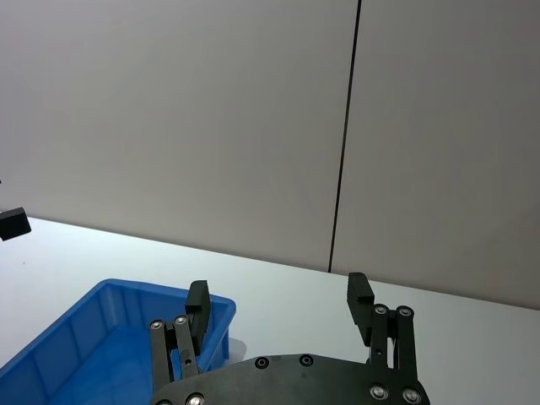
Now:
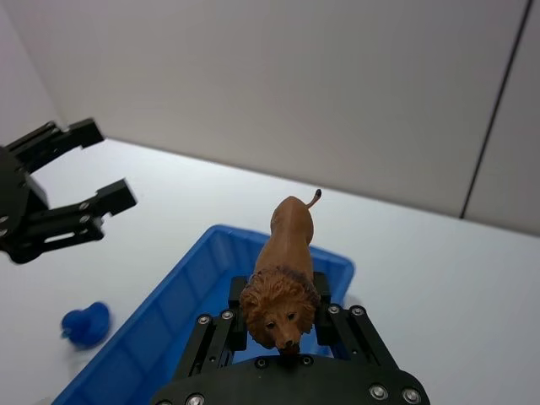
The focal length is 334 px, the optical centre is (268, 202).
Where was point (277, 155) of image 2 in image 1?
[172, 223]
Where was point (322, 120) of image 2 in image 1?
[213, 190]
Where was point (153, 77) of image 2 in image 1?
[52, 148]
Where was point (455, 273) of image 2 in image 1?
[323, 313]
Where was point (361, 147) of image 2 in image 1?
[246, 213]
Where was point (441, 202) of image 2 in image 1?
[312, 259]
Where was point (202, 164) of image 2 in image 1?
[96, 233]
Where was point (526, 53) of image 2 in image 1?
[350, 145]
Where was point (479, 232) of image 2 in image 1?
[341, 281]
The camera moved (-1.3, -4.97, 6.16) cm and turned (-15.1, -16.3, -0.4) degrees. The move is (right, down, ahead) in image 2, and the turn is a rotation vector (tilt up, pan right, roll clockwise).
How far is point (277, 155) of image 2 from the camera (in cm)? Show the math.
Match in image 1: (172, 223)
Lens distortion: small
Without the rotation = (172, 223) rotated by (15.1, 16.3, 0.4) degrees = (269, 134)
Parallax in y = 134 − 155 = -21 px
Pixels from centre = 134 − 202 = -68 px
Depth = (focal length × move down − pixels from centre × move ahead) / parallax = (334 × (-4.97) − (-68) × 6.16) / (-21) = (-1659.98 − (-418.88)) / (-21) = -1241.1 / (-21) = 59.1 cm
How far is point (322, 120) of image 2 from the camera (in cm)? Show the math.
Match in image 1: (213, 190)
Lens distortion: small
Without the rotation = (213, 190) rotated by (15.1, 16.3, 0.4) degrees = (309, 99)
Parallax in y = 99 − 120 = -21 px
Pixels from centre = 99 − 202 = -103 px
Depth = (focal length × move down − pixels from centre × move ahead) / parallax = (334 × (-4.97) − (-103) × 6.16) / (-21) = (-1659.98 − (-634.48)) / (-21) = -1025.5 / (-21) = 48.8 cm
